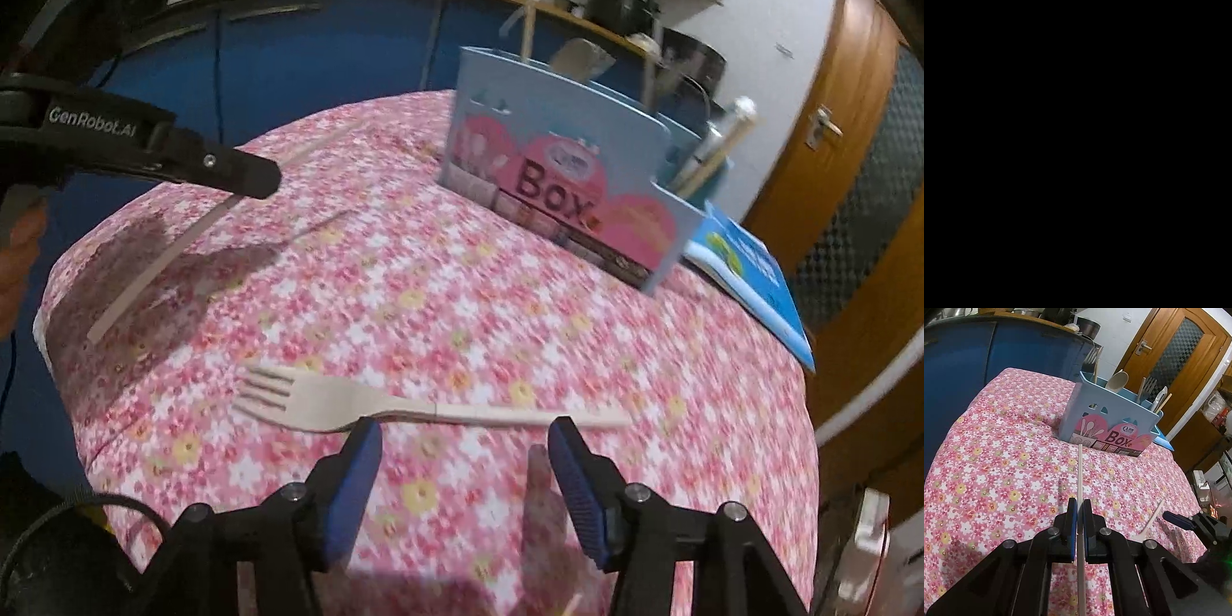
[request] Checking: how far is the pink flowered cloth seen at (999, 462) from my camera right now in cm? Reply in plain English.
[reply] The pink flowered cloth seen at (999, 462) lies at roughly 16.9 cm from the camera.
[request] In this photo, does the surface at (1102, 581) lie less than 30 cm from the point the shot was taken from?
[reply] yes
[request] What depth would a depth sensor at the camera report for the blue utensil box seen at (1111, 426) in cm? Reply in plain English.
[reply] The image puts the blue utensil box seen at (1111, 426) at a depth of 22.8 cm.
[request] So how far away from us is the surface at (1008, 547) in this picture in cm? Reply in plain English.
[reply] From the lens, the surface at (1008, 547) is about 6.2 cm away.
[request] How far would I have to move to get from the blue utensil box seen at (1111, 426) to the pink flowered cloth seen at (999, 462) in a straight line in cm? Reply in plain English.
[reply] Taking depth into account, the blue utensil box seen at (1111, 426) and the pink flowered cloth seen at (999, 462) are 17.5 cm apart.
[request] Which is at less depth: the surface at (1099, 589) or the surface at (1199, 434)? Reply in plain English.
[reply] The nearer to the camera, of the surface at (1099, 589) and the surface at (1199, 434), is the surface at (1099, 589).
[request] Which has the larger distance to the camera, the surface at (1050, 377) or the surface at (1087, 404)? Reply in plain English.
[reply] Between the surface at (1050, 377) and the surface at (1087, 404), the object deeper in the scene is the surface at (1050, 377).
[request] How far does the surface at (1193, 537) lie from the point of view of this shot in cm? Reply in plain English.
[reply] The distance from the camera to the surface at (1193, 537) is 20.6 cm.
